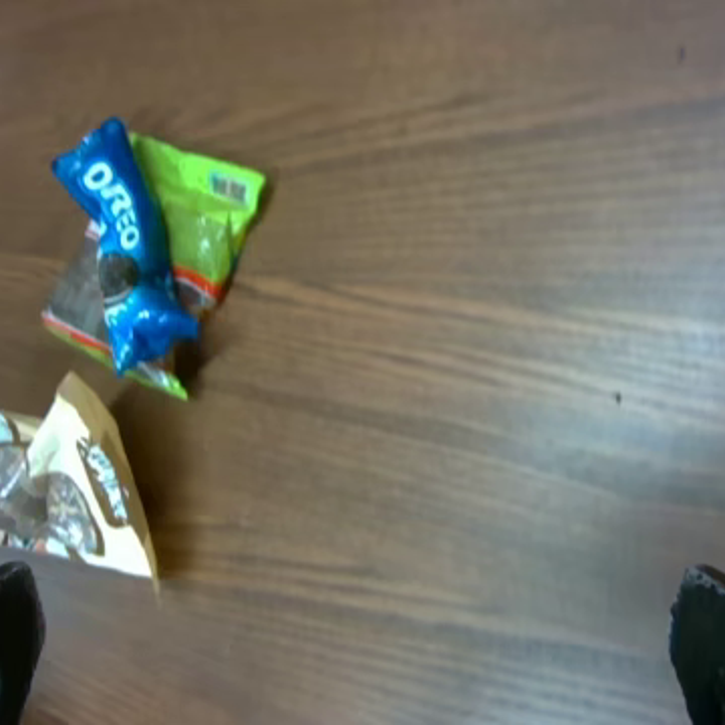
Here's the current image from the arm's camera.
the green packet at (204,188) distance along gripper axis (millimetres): 389
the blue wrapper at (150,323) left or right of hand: left
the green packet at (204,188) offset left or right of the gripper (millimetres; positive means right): -106
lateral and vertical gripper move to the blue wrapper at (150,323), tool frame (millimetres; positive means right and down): (-124, 72)
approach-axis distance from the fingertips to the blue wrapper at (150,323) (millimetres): 294
